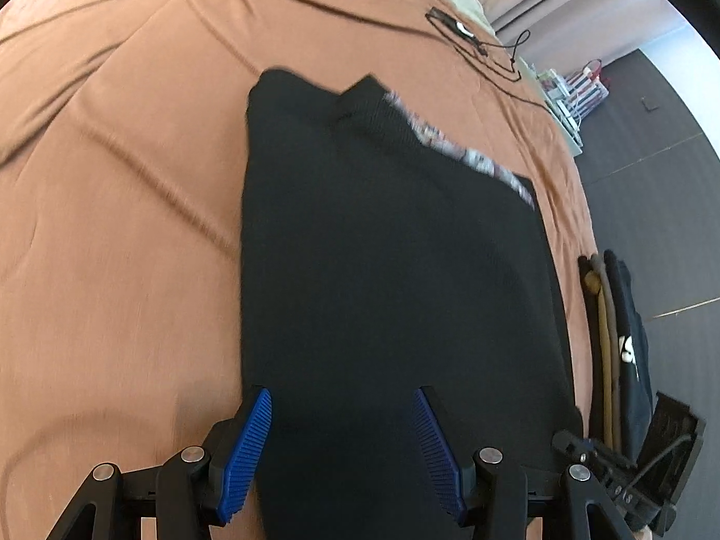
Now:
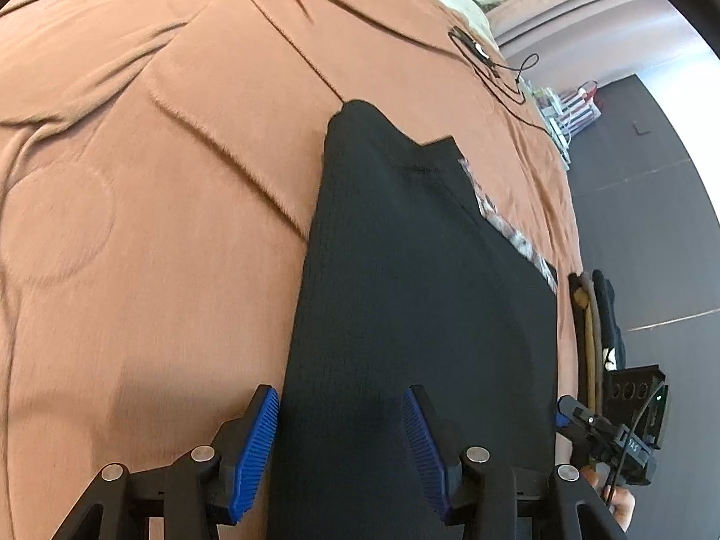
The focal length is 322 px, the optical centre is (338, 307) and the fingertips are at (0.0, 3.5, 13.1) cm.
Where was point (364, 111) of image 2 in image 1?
[278, 78]
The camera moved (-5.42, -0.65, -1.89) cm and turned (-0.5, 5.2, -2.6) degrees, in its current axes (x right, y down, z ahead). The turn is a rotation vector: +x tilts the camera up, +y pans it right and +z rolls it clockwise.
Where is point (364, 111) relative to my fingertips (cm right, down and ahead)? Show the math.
Match in image 1: (278, 78)
Lens distortion: too large to triangulate
Depth: about 17.4 cm
Right of the camera: about 1.6 cm
Down from the camera: about -12.2 cm
Offset = (right, down, depth) - fingertips = (1.6, -12.2, 17.4) - (0.0, 3.5, 13.1) = (1.6, -15.7, 4.3) cm
If I closed now, would that point be between the fingertips? no
